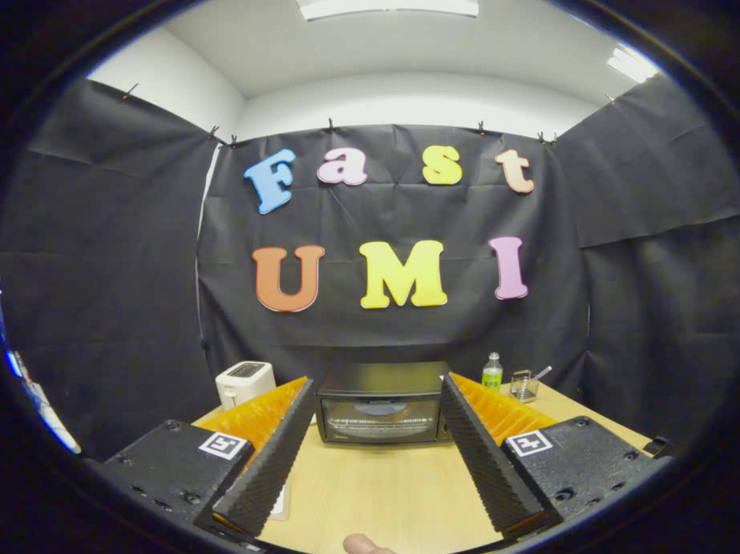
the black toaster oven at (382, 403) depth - 20in.
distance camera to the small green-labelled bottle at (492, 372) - 26in.
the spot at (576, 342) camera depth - 38in.
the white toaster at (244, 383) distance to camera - 23in.
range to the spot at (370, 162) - 48in.
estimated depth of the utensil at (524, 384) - 27in.
